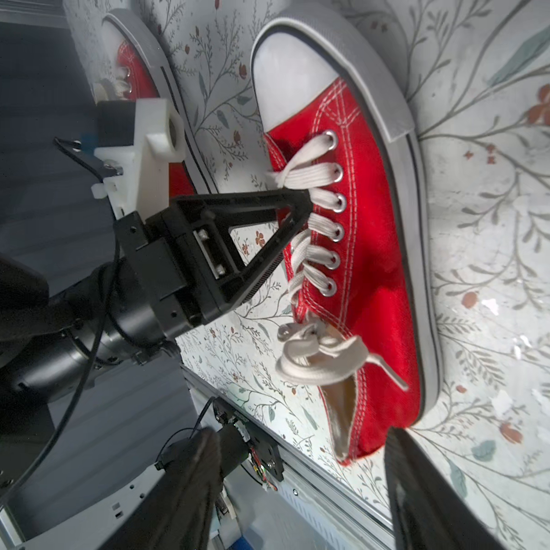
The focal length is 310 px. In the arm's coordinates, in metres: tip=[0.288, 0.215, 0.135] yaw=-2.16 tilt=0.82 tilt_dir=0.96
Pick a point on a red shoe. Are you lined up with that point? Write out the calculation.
Red shoe: pixel (359, 340)
Spot straight below the gripper: (473, 294)
Gap right in the image ~ -0.034 m
Gap up in the image ~ -0.020 m
Image right, in the arm's axes = (cos(yaw), sin(yaw)) = (cos(-2.16), sin(-2.16)) = (-0.556, -0.831)
Image up, in the arm's axes = (-sin(yaw), cos(yaw)) = (0.831, -0.556)
Move = gap right * image right + gap up * image up = -0.034 * (-0.556, -0.831) + (-0.020) * (0.831, -0.556) = (0.002, 0.039) m
New position = tip + move = (0.288, 0.215) + (0.002, 0.039) = (0.290, 0.254) m
Distance to move = sqrt(0.002**2 + 0.039**2) = 0.039 m
Lined up (within 0.02 m)? 0.039 >= 0.02, so no
